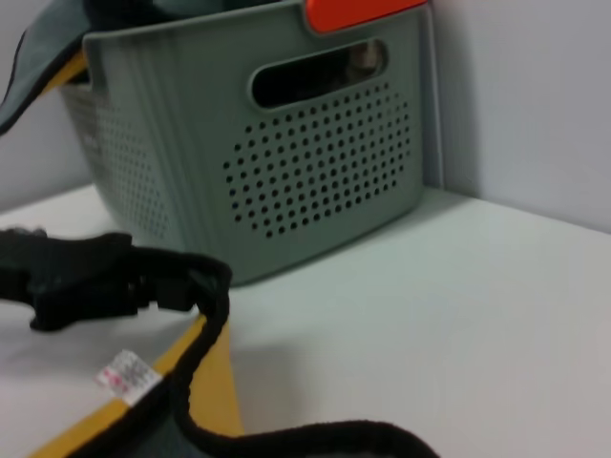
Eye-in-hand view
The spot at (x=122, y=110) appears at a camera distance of 42.3 cm.
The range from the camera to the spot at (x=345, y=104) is 47.4 cm.
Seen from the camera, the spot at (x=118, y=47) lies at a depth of 37.6 cm.
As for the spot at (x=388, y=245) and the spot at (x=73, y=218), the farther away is the spot at (x=73, y=218).
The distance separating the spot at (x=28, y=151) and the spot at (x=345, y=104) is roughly 47.1 cm.
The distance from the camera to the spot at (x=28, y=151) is 74.1 cm.
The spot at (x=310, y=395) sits 36.3 cm from the camera.
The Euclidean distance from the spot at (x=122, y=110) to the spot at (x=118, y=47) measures 5.8 cm.
